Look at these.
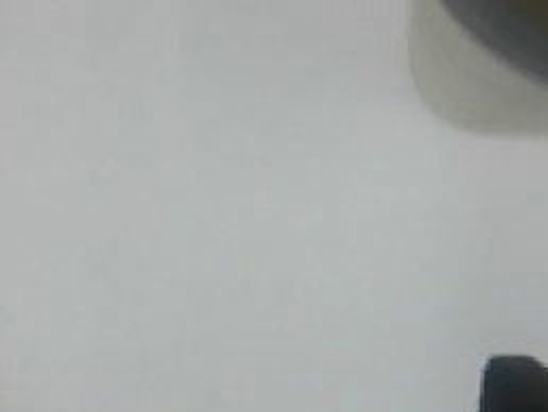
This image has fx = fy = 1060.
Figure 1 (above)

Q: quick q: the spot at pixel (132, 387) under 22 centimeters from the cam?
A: No.
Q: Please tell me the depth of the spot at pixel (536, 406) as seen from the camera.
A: 10.5 centimeters.
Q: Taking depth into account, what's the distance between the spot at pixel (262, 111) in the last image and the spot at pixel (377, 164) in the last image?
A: 5.0 centimeters.
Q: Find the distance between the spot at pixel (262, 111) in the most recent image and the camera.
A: 42.6 centimeters.
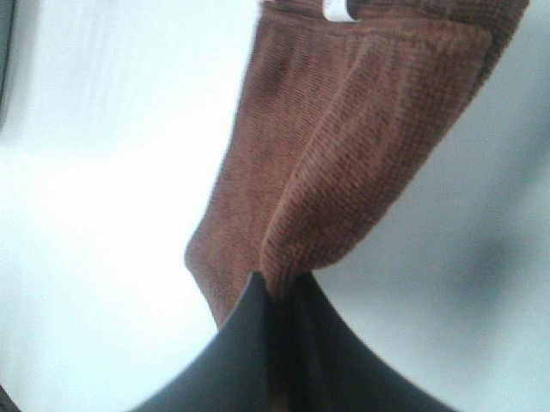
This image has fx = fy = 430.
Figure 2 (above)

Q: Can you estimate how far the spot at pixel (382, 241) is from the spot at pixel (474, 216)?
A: 4.1 centimeters.
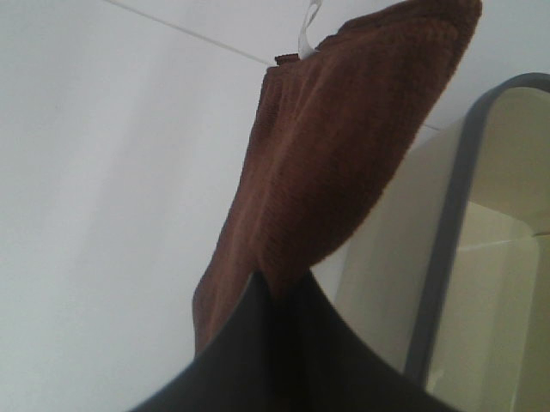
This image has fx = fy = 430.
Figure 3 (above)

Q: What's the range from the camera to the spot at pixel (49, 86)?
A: 41.9 centimeters.
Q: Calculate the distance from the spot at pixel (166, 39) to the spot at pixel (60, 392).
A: 34.7 centimeters.
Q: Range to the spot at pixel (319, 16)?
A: 48.8 centimeters.
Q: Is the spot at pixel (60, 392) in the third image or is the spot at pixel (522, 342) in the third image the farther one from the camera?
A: The spot at pixel (522, 342) in the third image.
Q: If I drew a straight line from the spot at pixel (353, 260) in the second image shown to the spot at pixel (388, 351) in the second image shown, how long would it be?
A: 4.4 centimeters.
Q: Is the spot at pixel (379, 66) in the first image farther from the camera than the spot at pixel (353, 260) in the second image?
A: Yes.
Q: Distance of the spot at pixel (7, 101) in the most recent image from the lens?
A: 40.9 centimeters.
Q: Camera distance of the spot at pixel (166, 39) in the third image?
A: 45.0 centimeters.
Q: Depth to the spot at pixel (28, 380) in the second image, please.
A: 39.1 centimeters.
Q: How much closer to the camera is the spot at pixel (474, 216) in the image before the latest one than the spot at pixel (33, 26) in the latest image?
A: 24.9 centimeters.
